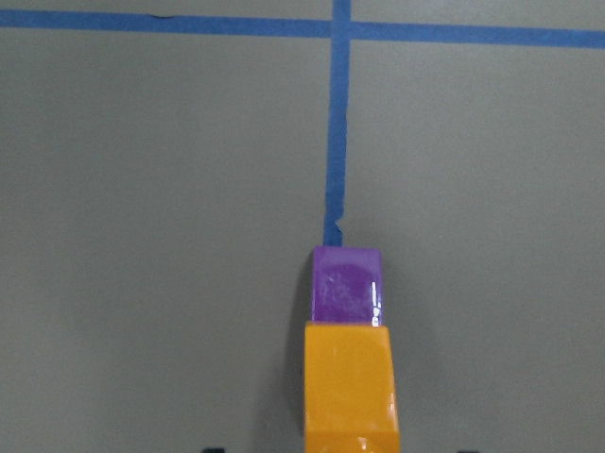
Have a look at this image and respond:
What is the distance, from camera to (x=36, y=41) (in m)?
0.23

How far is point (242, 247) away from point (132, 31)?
0.428 feet

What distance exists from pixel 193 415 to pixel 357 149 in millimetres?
157

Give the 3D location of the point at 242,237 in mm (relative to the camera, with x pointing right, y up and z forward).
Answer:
(-31, -6, 223)

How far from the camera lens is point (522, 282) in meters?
0.22

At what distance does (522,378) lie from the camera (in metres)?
0.22

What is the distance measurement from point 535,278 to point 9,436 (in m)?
0.27

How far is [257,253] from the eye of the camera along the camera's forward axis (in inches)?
8.73

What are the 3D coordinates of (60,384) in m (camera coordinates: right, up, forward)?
(-0.120, -0.079, 0.216)

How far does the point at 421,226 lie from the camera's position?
8.78 inches

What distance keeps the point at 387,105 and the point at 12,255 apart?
0.21m

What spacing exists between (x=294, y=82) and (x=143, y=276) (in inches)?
5.01

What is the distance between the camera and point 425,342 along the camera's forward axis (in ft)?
0.71

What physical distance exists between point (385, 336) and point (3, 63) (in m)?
0.24

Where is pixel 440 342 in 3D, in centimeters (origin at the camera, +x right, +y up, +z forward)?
(6.8, -5.8, 21.8)

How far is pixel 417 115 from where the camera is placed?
22.9cm

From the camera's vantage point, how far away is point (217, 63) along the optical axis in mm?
231

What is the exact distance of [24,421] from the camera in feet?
0.70
